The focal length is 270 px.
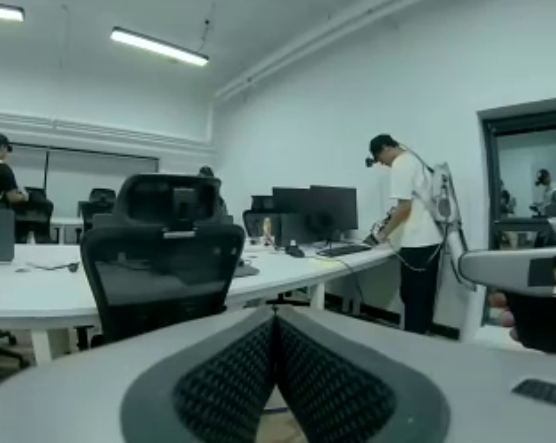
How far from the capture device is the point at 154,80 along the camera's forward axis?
3.696 metres

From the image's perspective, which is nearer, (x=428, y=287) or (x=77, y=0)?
(x=428, y=287)

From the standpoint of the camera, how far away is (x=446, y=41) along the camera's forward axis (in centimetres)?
179.5

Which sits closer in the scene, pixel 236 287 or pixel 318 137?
pixel 236 287

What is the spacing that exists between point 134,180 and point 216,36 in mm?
3583

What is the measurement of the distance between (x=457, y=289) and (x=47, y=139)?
5002 millimetres

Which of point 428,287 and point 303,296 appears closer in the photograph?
point 428,287

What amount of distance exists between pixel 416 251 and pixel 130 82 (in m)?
4.344

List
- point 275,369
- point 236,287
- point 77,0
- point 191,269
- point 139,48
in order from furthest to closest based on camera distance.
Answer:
point 139,48 > point 77,0 > point 236,287 > point 191,269 > point 275,369

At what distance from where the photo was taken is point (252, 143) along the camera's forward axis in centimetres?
379.4

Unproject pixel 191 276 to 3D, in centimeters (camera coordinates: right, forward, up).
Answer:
(-28.1, 86.6, -18.6)

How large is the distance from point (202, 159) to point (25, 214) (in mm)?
2882

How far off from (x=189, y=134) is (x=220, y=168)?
0.779 metres

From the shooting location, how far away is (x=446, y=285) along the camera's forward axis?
201.4 centimetres

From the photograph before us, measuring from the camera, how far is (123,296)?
0.749 meters

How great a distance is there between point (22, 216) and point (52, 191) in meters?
1.428

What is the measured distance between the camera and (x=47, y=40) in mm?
2553

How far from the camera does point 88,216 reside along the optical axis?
2.946 metres

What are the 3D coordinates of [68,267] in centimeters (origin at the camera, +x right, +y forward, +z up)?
(-92.5, 103.1, -23.8)

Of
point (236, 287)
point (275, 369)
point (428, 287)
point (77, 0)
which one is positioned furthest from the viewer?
point (77, 0)

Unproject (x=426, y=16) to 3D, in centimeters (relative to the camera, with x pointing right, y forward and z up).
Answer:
(142.1, 186.9, 185.1)

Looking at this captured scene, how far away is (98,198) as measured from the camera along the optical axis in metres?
3.153

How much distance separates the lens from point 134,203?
716 millimetres
